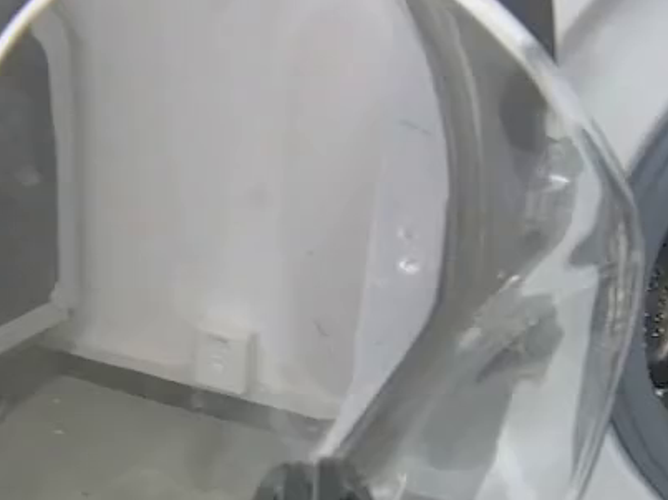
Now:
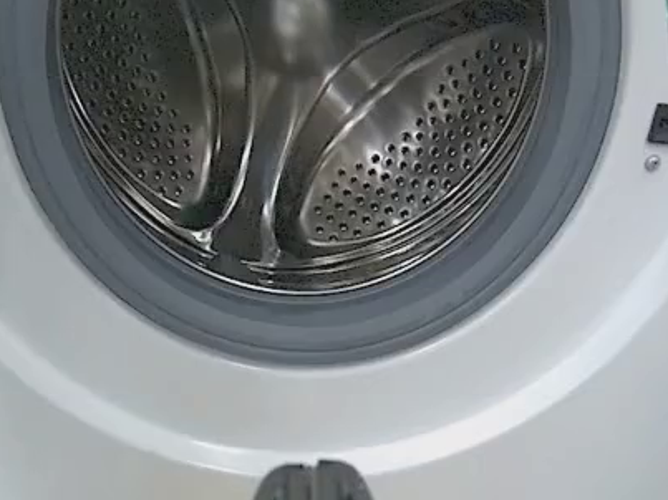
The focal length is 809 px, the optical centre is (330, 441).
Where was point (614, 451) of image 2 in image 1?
out of view
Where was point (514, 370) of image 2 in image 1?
out of view
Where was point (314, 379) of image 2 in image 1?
out of view
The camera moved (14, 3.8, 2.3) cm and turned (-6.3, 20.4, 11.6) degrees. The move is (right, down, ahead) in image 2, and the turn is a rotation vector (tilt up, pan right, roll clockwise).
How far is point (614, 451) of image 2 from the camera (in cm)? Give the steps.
Same point in image 1: out of view, so can't triangulate
Depth by eye ≈ 54.7 cm
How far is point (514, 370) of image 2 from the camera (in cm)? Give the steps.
Same point in image 1: out of view, so can't triangulate
Depth by eye ≈ 53.0 cm
